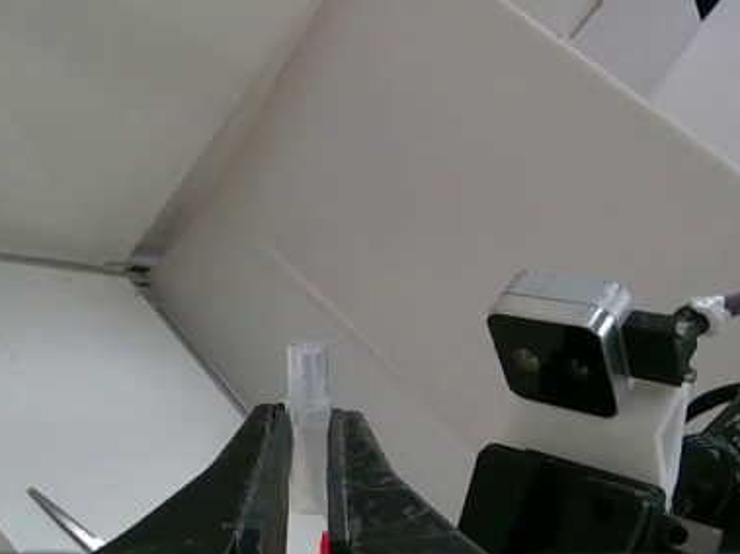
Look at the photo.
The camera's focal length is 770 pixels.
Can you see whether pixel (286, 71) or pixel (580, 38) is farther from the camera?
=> That would be pixel (580, 38).
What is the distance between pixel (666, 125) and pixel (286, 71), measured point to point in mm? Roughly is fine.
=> 458 millimetres or so.
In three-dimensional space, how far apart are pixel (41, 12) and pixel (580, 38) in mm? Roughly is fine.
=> Roughly 1031 millimetres.
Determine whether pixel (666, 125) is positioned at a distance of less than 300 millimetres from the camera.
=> Nope.
